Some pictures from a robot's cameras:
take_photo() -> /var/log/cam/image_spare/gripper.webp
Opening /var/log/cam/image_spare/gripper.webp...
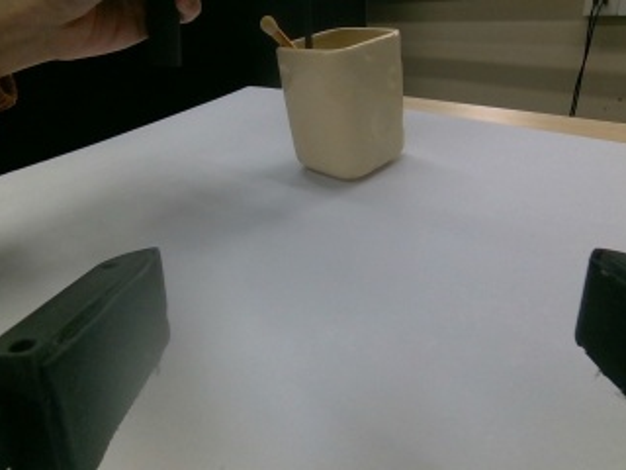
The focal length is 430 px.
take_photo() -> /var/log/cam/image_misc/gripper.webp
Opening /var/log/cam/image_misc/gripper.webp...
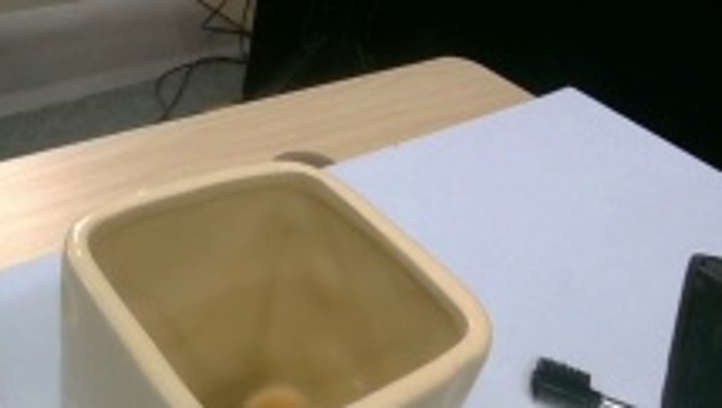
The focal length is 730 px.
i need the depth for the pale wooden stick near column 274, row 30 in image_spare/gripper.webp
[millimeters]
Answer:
342 mm
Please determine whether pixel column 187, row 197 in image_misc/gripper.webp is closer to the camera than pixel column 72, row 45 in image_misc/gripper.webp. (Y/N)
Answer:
Y
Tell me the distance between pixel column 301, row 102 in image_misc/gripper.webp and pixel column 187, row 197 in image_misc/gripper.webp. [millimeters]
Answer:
332 mm
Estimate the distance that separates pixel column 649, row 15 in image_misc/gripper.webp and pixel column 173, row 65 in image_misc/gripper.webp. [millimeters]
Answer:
1194 mm
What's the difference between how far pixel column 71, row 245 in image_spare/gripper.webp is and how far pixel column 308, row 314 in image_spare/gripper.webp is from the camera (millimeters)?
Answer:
108 mm
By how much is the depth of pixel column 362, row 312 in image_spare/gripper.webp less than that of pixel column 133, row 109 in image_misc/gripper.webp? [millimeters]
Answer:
1458 mm
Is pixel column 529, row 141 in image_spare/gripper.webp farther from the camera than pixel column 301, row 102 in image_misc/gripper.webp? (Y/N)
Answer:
N
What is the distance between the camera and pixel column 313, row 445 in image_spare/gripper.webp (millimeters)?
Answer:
177 mm
